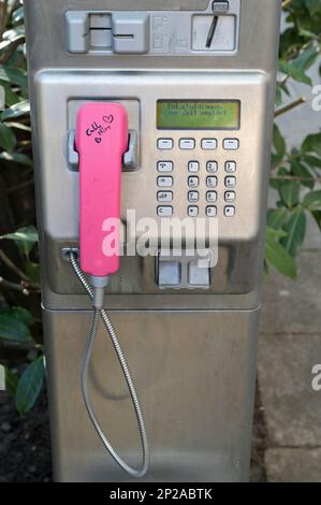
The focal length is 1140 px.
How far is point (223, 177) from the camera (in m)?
1.38
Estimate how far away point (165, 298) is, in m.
1.48
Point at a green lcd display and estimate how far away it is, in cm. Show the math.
Location: (198, 114)
Edge pixels: (157, 115), (239, 114)
Size in the image = √((239 - 157)² + (115 - 114)²) = 82 px
Real size ≈ 9.9 cm
Distance from the camera = focal length · real size / size in the image = 1140 · 9.9 / 82 = 137.6 cm
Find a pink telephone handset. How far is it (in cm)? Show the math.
Location: (101, 184)
Edge pixels: (99, 276), (101, 102)
Size in the image = √((101 - 99)² + (276 - 102)²) = 174 px
Real size ≈ 20.6 cm
Distance from the camera = focal length · real size / size in the image = 1140 · 20.6 / 174 = 135.0 cm
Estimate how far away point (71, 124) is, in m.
1.37
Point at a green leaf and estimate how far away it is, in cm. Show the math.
Location: (29, 386)
Edge pixels: (19, 413), (41, 357)
Size in the image = √((41 - 19)² + (413 - 357)²) = 60 px
Real size ≈ 9.4 cm
Distance from the camera = focal length · real size / size in the image = 1140 · 9.4 / 60 = 178.6 cm
